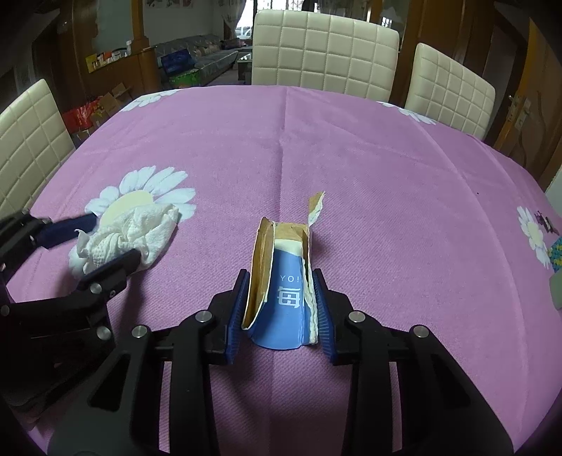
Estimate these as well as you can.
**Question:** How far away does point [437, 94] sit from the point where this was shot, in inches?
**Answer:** Point [437, 94] lies at roughly 17.5 inches from the camera.

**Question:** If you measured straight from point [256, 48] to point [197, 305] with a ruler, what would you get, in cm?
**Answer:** A string stretched from point [256, 48] to point [197, 305] would measure 60.2 centimetres.

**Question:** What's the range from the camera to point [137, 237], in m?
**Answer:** The camera is separated from point [137, 237] by 0.125 metres.

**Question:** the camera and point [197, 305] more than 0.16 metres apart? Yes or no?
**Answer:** No

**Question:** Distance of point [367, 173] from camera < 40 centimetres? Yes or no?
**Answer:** Yes

